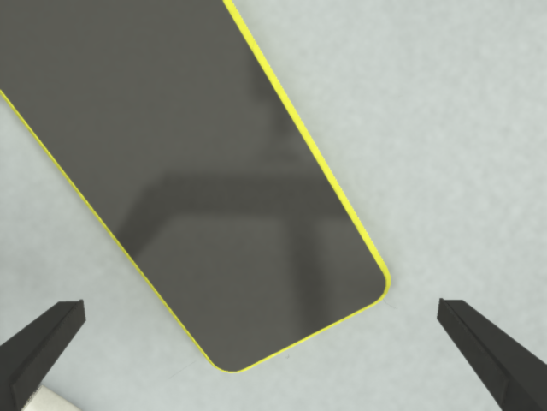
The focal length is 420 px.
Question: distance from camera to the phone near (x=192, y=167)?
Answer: 12.6 cm

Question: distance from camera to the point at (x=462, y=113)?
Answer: 12.8 cm

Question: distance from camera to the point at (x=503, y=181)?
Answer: 13.5 cm

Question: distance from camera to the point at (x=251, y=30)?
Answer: 12.2 cm

